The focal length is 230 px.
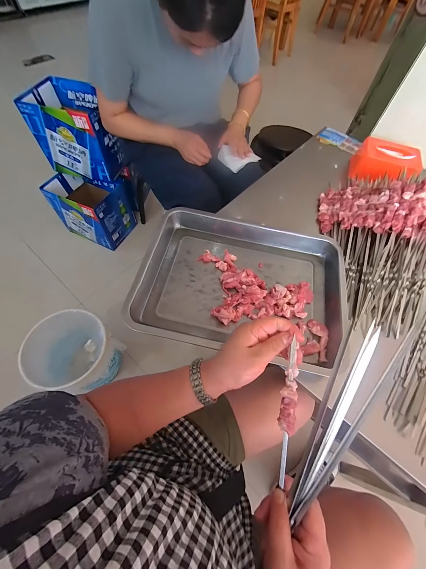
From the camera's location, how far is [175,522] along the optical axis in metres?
0.19

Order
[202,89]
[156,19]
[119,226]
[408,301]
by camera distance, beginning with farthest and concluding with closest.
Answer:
[119,226] → [202,89] → [156,19] → [408,301]

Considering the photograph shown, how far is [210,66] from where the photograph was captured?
2.289 ft

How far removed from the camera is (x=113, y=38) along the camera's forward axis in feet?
1.98

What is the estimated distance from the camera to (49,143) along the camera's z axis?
901 millimetres

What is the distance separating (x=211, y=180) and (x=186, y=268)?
0.41m

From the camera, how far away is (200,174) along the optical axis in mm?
775

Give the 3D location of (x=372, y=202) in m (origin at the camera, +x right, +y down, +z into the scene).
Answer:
(0.353, -0.180, 0.515)

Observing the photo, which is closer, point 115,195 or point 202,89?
point 202,89

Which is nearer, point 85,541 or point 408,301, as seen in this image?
point 85,541

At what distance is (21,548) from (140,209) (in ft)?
4.12

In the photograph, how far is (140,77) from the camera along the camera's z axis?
2.228ft

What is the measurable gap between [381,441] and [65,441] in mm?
450

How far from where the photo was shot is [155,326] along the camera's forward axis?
421 millimetres

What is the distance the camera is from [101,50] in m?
0.62

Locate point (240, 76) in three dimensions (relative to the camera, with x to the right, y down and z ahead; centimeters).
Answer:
(9.3, -69.8, 78.3)

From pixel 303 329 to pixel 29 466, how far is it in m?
0.40

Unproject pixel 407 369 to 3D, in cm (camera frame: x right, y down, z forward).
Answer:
(34.1, 14.9, 40.8)

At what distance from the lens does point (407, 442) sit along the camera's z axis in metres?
0.36

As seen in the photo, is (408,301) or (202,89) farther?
(202,89)

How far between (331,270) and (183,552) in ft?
1.52

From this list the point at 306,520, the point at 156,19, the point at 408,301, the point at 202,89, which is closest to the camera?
the point at 306,520

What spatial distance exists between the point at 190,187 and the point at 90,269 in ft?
1.99
